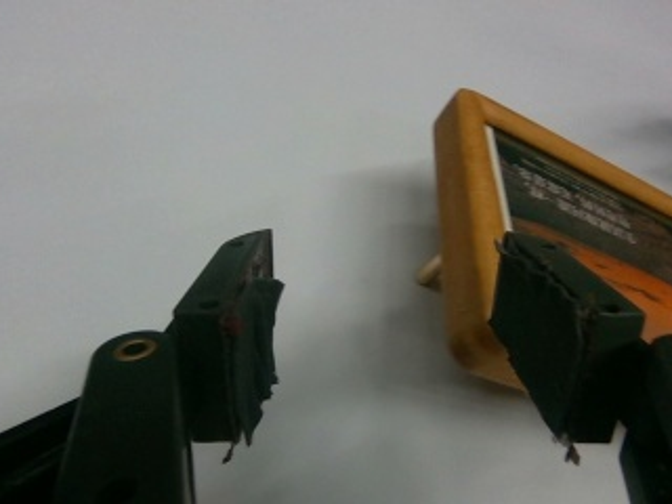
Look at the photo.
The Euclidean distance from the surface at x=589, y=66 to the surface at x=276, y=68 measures 26.1 centimetres.
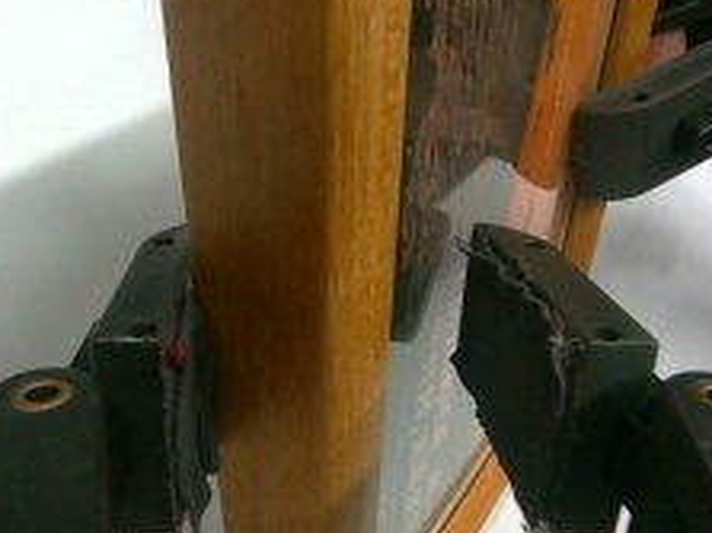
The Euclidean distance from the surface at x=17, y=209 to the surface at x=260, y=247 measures 14.3 centimetres.
